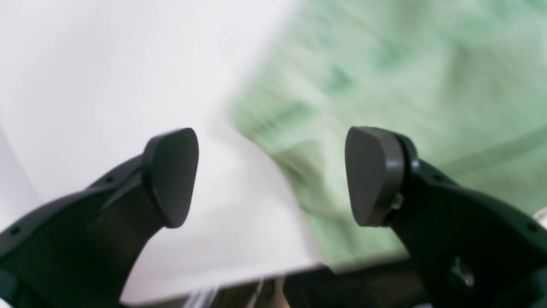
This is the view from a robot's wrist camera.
Prompt: I'm trying to figure out if pixel (x=34, y=130) or pixel (x=501, y=56) is closer to the camera. Which?
Response: pixel (x=501, y=56)

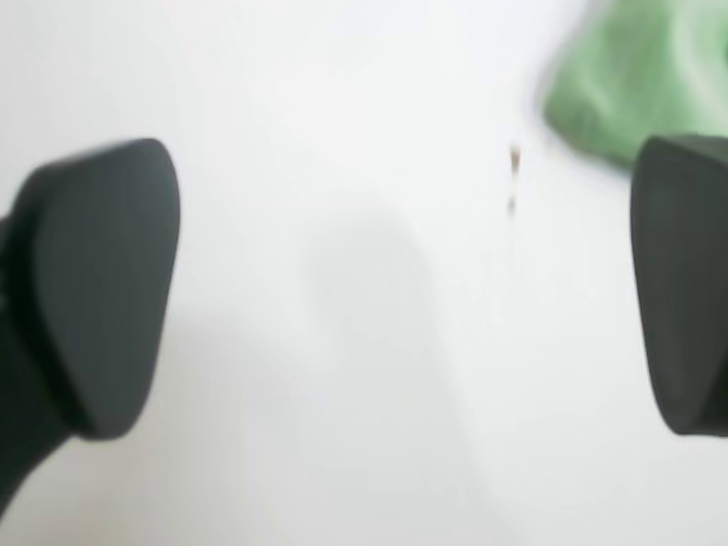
Prompt: I'm trying to figure out if pixel (x=307, y=50) or pixel (x=71, y=254) is closer to the camera. Which?
Response: pixel (x=71, y=254)

